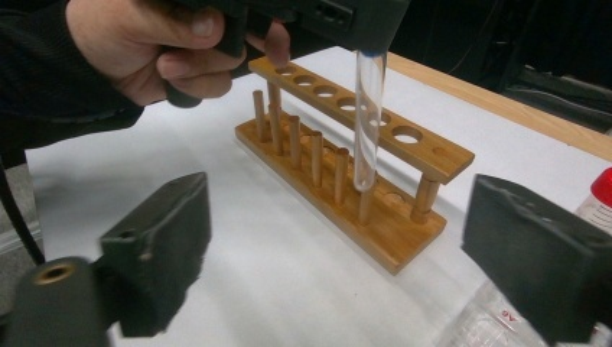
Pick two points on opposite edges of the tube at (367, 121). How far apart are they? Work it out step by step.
True span ~ 1.3 cm
Edges: (355, 121), (380, 122)
Span in pixels = sqrt((380 - 355)**2 + (122 - 121)**2) = 25 px
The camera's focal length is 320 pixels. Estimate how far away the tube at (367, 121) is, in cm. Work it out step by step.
Depth = focal length * true span / span in pixels = 320 * 1.3 / 25 = 16.6 cm
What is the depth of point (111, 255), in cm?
6.3
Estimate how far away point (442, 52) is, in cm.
142.5
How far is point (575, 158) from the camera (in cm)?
34.2
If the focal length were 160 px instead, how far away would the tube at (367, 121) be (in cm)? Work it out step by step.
Depth = focal length * true span / span in pixels = 160 * 1.3 / 25 = 8.3 cm
